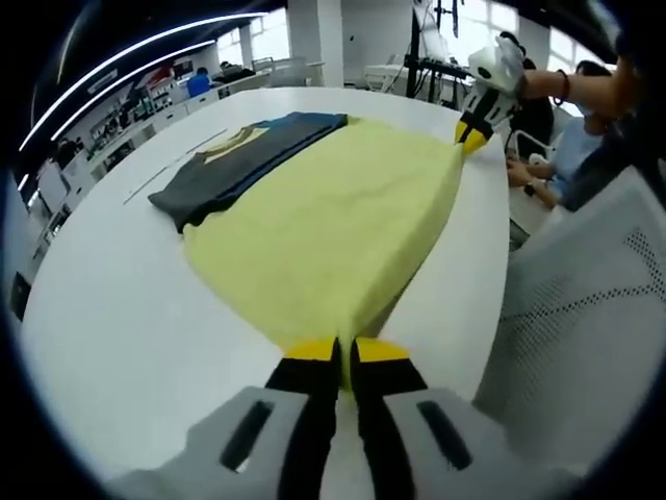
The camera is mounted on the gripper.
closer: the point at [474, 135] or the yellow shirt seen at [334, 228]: the yellow shirt seen at [334, 228]
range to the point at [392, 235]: 17.6 centimetres
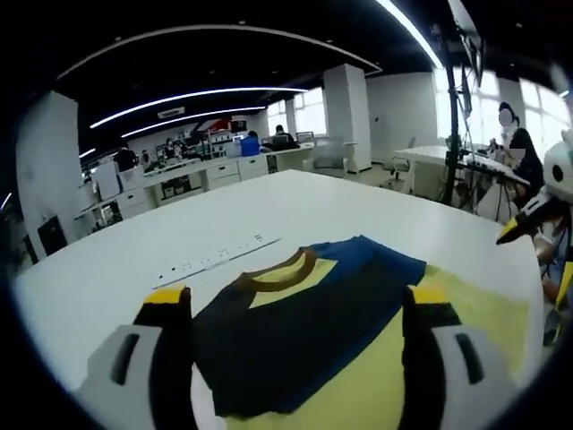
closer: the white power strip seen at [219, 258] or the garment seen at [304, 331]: the garment
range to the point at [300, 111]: 530.9 centimetres
